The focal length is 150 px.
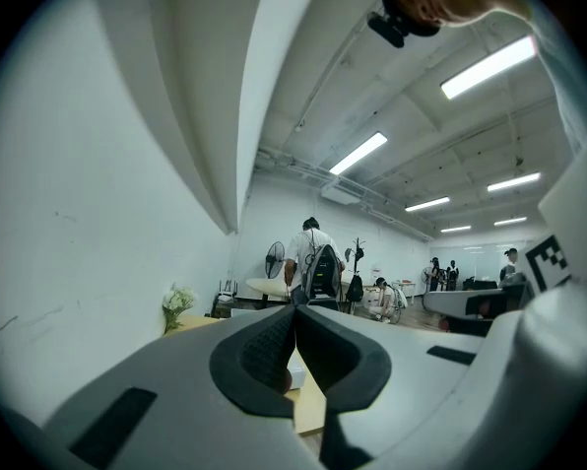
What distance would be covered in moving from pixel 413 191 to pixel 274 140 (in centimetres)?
411.4

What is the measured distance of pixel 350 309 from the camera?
2.670 m

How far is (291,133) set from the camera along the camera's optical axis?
2.126m

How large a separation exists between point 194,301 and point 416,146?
371.0cm

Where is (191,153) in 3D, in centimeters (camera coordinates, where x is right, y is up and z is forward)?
(-36.0, 29.1, 42.5)

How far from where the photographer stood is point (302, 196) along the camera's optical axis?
3705 mm

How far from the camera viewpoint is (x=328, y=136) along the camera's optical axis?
2.211 metres

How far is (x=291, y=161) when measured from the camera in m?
2.867

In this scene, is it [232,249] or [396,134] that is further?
[232,249]

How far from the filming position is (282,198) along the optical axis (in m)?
3.526

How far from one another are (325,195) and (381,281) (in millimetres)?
2424

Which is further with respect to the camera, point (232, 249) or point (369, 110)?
point (232, 249)

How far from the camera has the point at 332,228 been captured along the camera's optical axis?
12.677 feet

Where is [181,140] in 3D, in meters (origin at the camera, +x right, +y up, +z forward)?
(-0.329, 0.281, 0.331)

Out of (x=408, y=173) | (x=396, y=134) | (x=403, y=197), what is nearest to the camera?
(x=396, y=134)

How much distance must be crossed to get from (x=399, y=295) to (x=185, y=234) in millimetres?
3864

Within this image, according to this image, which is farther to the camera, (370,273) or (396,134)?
(370,273)

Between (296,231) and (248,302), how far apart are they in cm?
198.3

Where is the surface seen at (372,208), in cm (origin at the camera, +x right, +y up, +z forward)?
(222.0, 74.4, 386.3)

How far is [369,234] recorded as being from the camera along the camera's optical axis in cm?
426.0

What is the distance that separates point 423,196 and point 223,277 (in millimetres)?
5748

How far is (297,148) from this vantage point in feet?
8.573

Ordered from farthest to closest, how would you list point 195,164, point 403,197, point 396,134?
point 403,197, point 396,134, point 195,164
